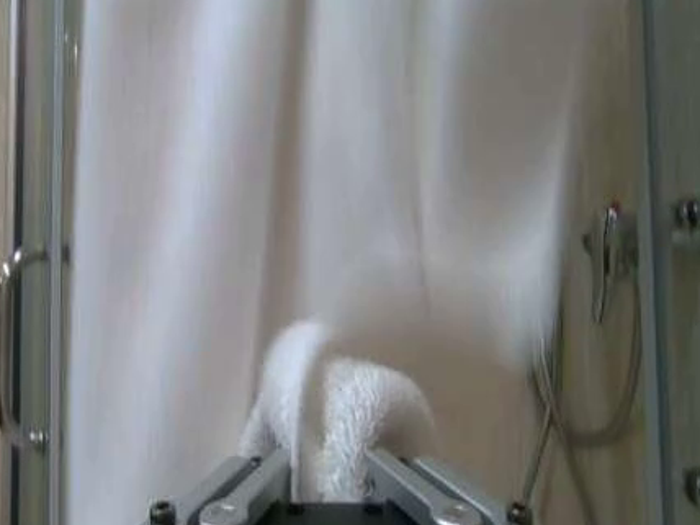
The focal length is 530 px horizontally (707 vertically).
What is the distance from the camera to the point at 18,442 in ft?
1.577

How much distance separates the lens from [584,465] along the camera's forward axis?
928 millimetres

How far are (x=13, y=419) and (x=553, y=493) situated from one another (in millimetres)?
847

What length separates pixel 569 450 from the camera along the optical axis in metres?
0.947

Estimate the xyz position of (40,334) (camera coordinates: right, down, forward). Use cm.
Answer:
(-30.7, 5.3, 49.4)

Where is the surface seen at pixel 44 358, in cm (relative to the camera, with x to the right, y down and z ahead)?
(-30.0, 7.1, 49.1)

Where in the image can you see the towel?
[323, 180]

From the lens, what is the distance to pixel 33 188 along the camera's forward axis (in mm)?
524

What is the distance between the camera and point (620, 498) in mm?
876

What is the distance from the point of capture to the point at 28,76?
1.767ft

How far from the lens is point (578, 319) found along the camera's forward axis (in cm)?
94.4

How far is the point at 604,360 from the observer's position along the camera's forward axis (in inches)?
35.85
